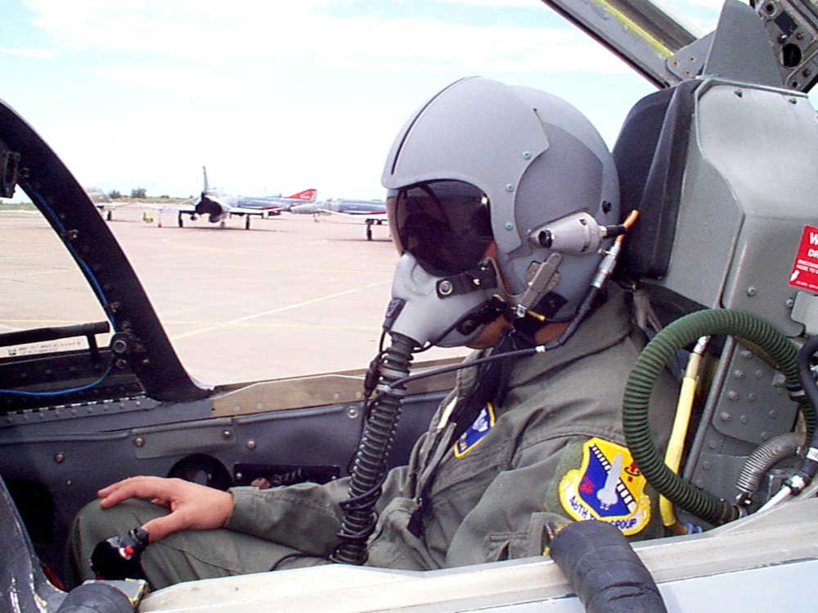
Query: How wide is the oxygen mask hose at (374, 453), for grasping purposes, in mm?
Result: 36
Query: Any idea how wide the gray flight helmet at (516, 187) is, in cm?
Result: 27.1
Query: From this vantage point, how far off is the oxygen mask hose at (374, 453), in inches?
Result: 56.0
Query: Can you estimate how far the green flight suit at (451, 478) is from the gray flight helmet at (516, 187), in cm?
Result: 34.1
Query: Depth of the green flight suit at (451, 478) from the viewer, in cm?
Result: 138.1
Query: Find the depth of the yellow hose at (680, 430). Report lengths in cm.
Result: 125.3
